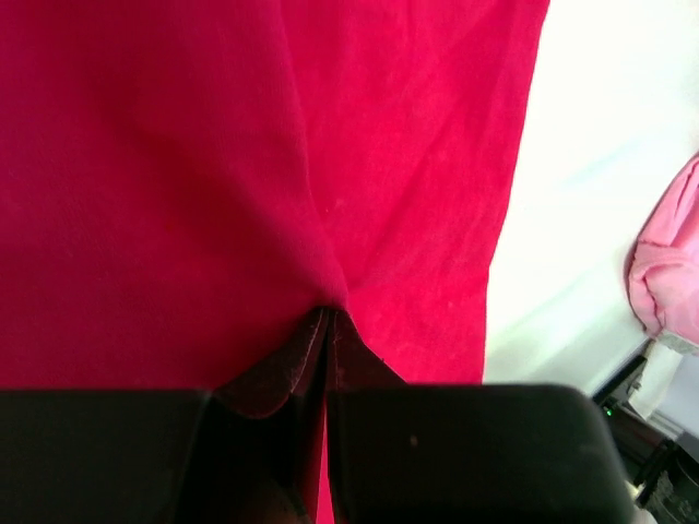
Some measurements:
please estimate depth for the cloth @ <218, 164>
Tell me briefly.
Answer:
Close to 11.1 cm.
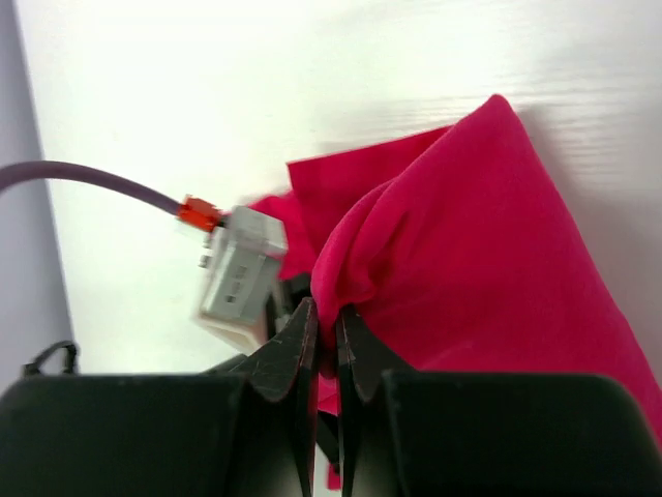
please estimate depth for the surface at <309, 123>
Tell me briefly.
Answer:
Close to 30.4 cm.
